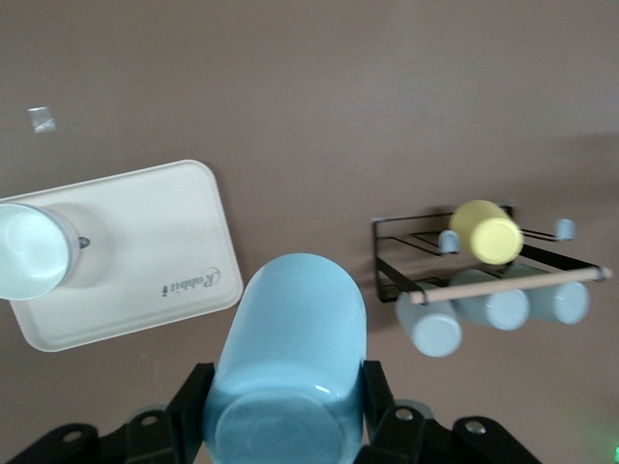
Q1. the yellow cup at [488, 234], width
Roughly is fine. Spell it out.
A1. sixty millimetres

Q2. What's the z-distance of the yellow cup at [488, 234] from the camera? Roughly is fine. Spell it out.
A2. four hundred thirty-two millimetres

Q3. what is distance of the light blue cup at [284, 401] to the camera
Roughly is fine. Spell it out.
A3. one hundred nineteen millimetres

